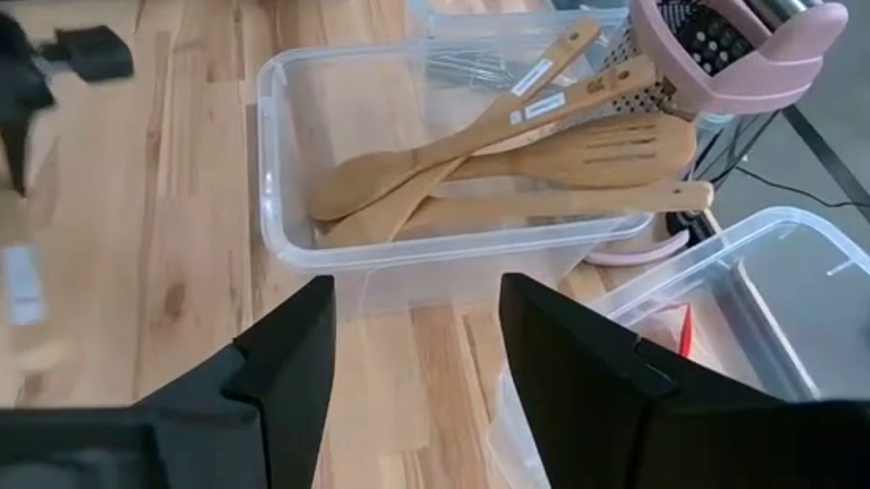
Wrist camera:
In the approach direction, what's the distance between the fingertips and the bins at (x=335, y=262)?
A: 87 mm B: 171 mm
B: 171 mm
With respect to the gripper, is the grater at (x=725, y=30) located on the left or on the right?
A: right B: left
A: right
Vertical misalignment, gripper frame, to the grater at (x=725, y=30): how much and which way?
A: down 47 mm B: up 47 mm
B: up 47 mm
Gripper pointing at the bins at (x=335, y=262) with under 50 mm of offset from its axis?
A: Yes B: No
B: No
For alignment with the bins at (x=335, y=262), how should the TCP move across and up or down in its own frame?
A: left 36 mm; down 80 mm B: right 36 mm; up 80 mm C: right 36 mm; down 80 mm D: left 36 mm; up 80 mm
A: left 36 mm; down 80 mm
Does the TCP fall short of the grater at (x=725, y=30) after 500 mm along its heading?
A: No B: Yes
A: No
